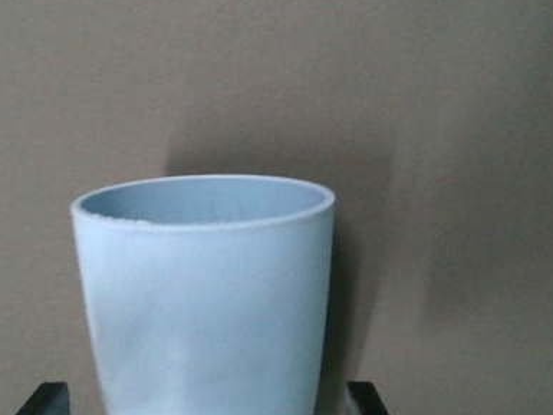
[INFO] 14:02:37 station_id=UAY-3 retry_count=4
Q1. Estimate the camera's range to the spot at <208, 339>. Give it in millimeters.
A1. 145 mm

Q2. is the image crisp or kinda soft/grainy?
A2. It's a bit soft and grainy, with fairly dim lighting.

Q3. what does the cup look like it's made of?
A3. It looks like matte plastic, though it could be coated ceramic or metal.

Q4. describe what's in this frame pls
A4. A pale blue, tapered cup stands against a plain grey-brown background, with two dark gripper tips at the bottom edge.

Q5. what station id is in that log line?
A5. UAY-3

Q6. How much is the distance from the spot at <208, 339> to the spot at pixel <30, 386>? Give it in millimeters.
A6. 129 mm

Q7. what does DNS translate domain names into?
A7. IP addresses

